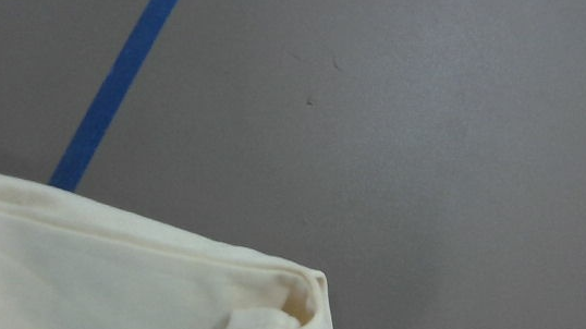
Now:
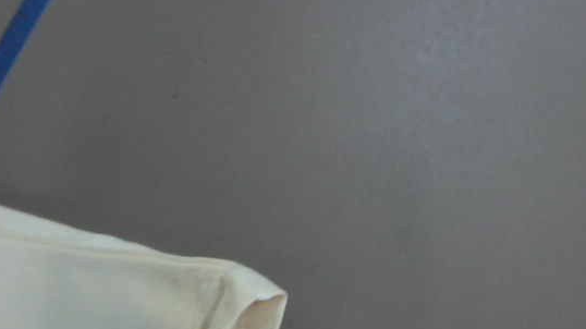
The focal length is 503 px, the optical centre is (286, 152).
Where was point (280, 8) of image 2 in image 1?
[411, 17]
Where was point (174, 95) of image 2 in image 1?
[309, 103]
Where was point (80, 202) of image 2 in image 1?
[215, 213]
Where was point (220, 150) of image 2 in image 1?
[357, 163]
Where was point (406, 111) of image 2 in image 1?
[541, 129]
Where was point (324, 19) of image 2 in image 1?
[455, 30]
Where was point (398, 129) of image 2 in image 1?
[534, 147]
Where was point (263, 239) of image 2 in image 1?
[404, 259]
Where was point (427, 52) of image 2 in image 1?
[558, 69]
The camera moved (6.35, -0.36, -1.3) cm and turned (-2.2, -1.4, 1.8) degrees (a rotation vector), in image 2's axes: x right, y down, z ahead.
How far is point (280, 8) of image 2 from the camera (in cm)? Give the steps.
Same point in image 1: (411, 17)
Lens distortion: small
Without the rotation = (411, 17) rotated by (2.2, 1.4, -1.8) degrees = (421, -9)
Shift in x = 421 - 280 = 141 px
Pixels from centre = 421 - 286 = 135 px
Depth = (focal length * move right - pixels from centre * move ahead) / shift = (503 * 6.35 - 135 * (-1.3)) / 141 = (3194.05 - (-175.5)) / 141 = 3369.55 / 141 = 23.9 cm
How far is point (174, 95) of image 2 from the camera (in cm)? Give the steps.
Same point in image 1: (309, 103)
Lens distortion: small
Without the rotation = (309, 103) rotated by (2.2, 1.4, -1.8) degrees = (320, 82)
Shift in x = 320 - 174 = 146 px
Pixels from centre = 320 - 286 = 34 px
Depth = (focal length * move right - pixels from centre * move ahead) / shift = (503 * 6.35 - 34 * (-1.3)) / 146 = (3194.05 - (-44.2)) / 146 = 3238.25 / 146 = 22.2 cm
